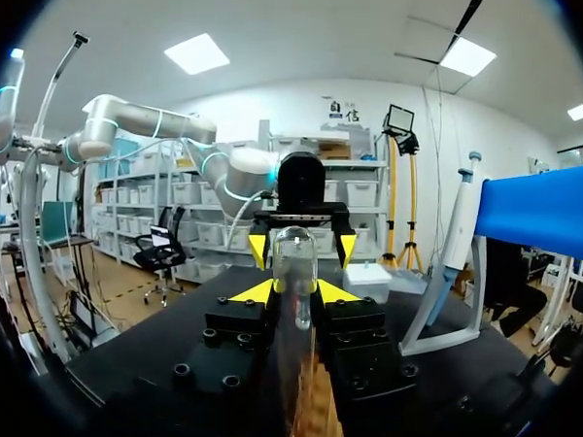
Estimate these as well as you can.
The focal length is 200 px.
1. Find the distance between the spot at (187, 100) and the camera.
Roughly 2.58 m.
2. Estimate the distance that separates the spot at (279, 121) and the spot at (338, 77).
Roughly 1.00 m.
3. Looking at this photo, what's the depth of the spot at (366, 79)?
Roughly 2.09 m.
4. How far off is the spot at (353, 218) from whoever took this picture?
Roughly 2.15 m.
